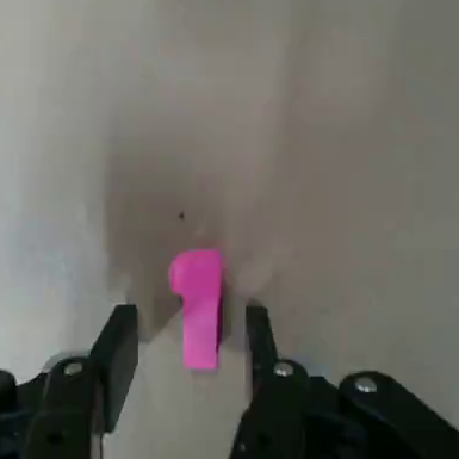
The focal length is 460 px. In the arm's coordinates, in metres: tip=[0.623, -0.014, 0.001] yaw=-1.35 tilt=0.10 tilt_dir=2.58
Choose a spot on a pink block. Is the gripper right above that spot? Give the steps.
Pink block: pixel (197, 268)
Going straight down, the gripper lands at: (192, 329)
Error right in the image ≈ 0.003 m
Error up in the image ≈ 0.024 m
Image right, in the arm's axes = (cos(yaw), sin(yaw)) = (cos(-1.35), sin(-1.35)) = (0.219, -0.976)
Image up, in the arm's axes = (-sin(yaw), cos(yaw)) = (0.976, 0.219)
Move = error right · image right + error up · image up = 0.003 · (0.219, -0.976) + 0.024 · (0.976, 0.219) = (0.024, 0.002) m
Goal = tip + move = (0.623, -0.014) + (0.024, 0.002) = (0.647, -0.012) m
Distance to move = √(0.024² + 0.002²) = 0.024 m
Lined up (within 0.02 m)? 0.024 ≥ 0.02, so no
